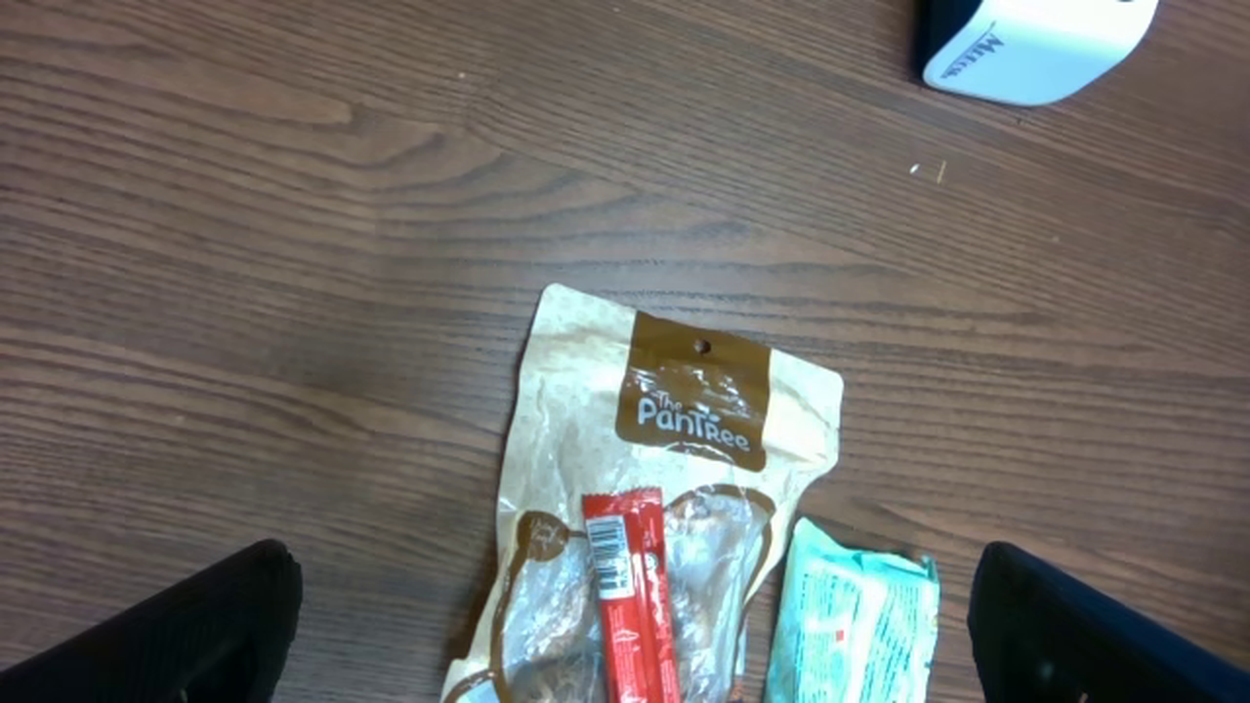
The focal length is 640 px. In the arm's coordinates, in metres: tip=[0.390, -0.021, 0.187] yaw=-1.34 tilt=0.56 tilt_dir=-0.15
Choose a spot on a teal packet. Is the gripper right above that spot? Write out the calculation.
Teal packet: at (856, 623)
Spot straight below the gripper: (528, 458)
Offset right in the image ≈ 0.149 m
Offset up in the image ≈ -0.076 m
Image right, in the arm's axes = (cos(yaw), sin(yaw)) = (cos(-1.34), sin(-1.34)) = (0.229, -0.973)
Image up, in the arm's axes = (-sin(yaw), cos(yaw)) = (0.973, 0.229)
Move = offset right * image right + offset up * image up = 0.149 * (0.229, -0.973) + (-0.076) * (0.973, 0.229) = (-0.040, -0.162) m
New position = tip + move = (0.390, -0.021) + (-0.040, -0.162) = (0.350, -0.183) m
Length of the move = sqrt((-0.040)^2 + (-0.162)^2) = 0.167 m
Lined up (within 0.02 m)? 0.167 >= 0.02, so no
